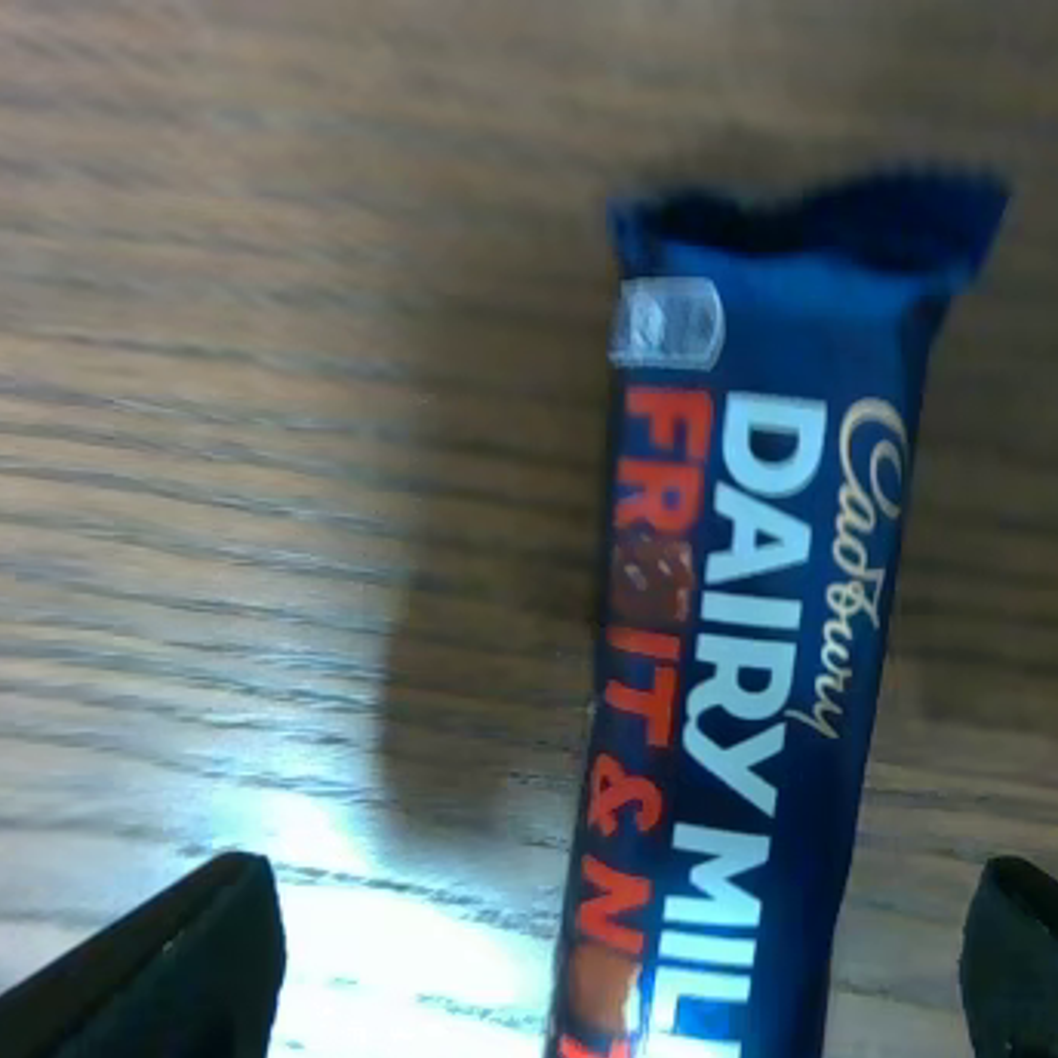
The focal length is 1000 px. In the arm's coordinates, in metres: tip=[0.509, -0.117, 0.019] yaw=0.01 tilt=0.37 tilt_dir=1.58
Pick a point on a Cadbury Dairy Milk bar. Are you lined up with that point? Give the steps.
Cadbury Dairy Milk bar: pixel (785, 296)
Where the gripper would land: (604, 896)
Offset right in the picture ≈ 0.016 m
Offset up in the picture ≈ 0.058 m
Picture right, in the arm's axes = (cos(yaw), sin(yaw)) = (cos(0.01), sin(0.01)) = (1.000, 0.010)
Picture up, in the arm's axes = (-sin(yaw), cos(yaw)) = (-0.010, 1.000)
Move = offset right × picture right + offset up × picture up = 0.016 × (1.000, 0.010) + 0.058 × (-0.010, 1.000) = (0.015, 0.058) m
Target = tip + move = (0.509, -0.117) + (0.015, 0.058) = (0.524, -0.059) m
Length of the move = √(0.015² + 0.058²) = 0.060 m
Lined up (within 0.02 m)? 0.060 ≥ 0.02, so no
